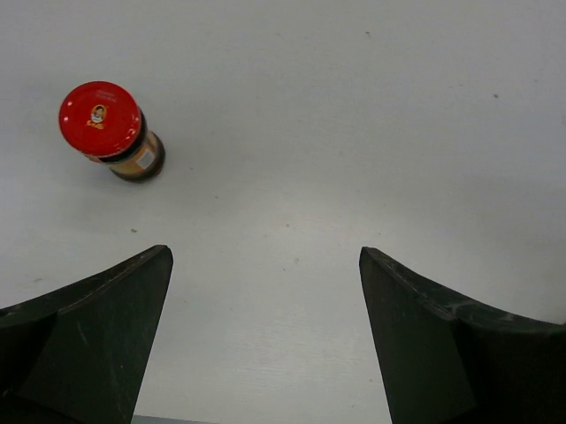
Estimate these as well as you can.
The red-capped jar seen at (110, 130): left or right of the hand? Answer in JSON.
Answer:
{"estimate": "left"}
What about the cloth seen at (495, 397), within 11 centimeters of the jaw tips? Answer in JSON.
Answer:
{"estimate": null}
